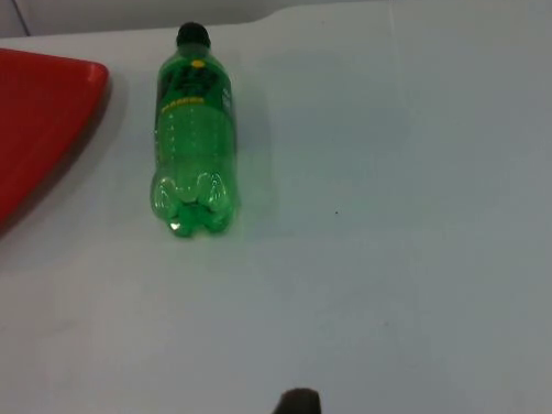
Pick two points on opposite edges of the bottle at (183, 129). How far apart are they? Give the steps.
True span ≈ 6.1 cm
Edge pixels: (155, 129), (234, 129)
Span in the image = 234 - 155 = 79 px
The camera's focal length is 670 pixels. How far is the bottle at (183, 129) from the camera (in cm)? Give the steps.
Depth = focal length × true span / span in the image = 670 × 6.1 / 79 = 51.7 cm
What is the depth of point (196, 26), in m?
0.629
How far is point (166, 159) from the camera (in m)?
0.508
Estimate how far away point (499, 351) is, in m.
0.440
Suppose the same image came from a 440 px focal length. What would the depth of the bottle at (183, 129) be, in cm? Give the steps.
Depth = focal length × true span / span in the image = 440 × 6.1 / 79 = 34.0 cm
